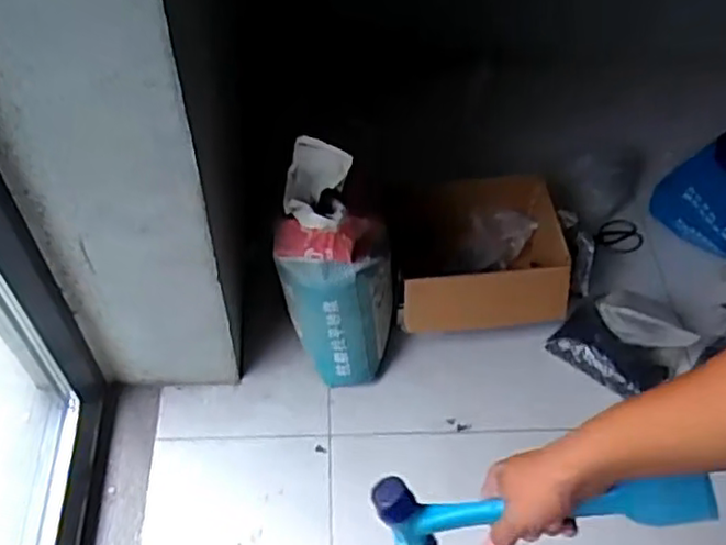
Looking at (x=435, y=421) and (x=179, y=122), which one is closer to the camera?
(x=179, y=122)

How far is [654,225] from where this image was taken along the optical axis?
186.4cm

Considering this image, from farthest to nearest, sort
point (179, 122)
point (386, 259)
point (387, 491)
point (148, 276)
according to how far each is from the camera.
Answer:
point (386, 259)
point (148, 276)
point (179, 122)
point (387, 491)

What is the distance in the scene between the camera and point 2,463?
1.64 meters

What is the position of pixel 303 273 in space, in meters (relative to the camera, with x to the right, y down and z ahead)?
(-0.111, 0.001, 1.417)

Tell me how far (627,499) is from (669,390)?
0.473 feet

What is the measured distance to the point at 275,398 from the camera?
1.57m

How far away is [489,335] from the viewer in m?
1.63

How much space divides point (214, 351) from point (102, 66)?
707mm

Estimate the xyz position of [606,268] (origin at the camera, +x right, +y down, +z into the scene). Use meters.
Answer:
(0.556, -0.009, 1.722)

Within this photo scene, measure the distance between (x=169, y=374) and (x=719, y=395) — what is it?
120.6 centimetres

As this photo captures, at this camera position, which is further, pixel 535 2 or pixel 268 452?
pixel 268 452

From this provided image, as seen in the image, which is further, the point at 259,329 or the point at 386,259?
the point at 259,329

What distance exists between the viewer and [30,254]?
114.5cm

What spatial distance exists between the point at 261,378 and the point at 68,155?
709 mm

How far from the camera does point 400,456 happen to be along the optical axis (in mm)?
1509

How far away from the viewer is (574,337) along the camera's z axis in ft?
5.35

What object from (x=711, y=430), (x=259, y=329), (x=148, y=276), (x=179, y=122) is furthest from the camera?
(x=259, y=329)

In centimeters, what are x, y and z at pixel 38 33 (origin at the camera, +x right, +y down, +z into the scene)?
(-37.6, -27.7, 87.4)

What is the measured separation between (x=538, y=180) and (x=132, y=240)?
0.93 m

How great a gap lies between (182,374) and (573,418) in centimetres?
80.7

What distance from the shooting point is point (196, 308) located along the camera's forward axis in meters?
1.36

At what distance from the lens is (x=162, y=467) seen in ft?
4.78
